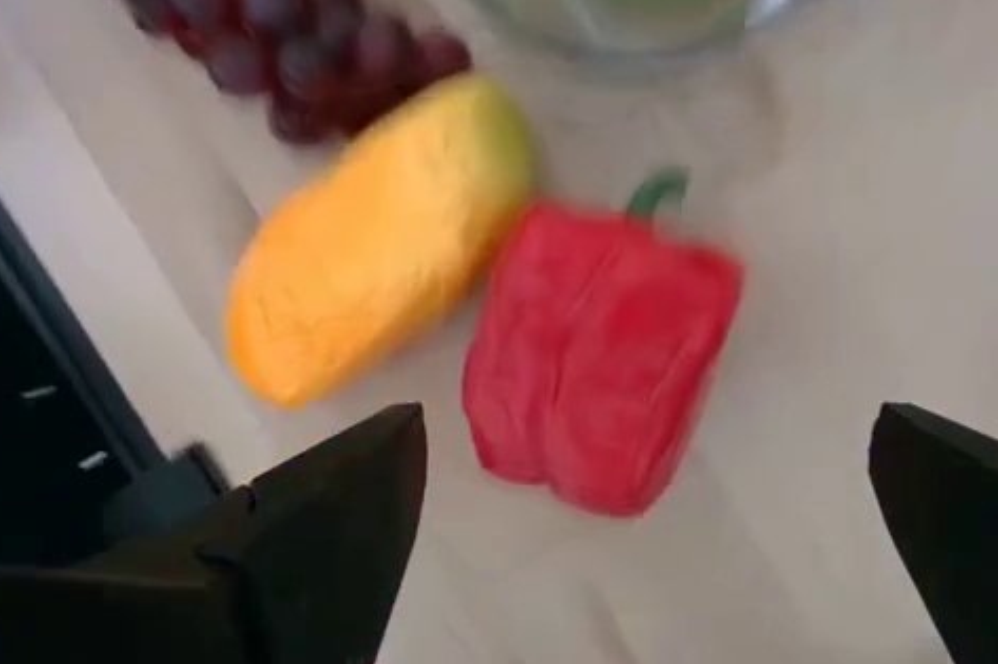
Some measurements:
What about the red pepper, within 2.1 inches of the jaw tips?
nope
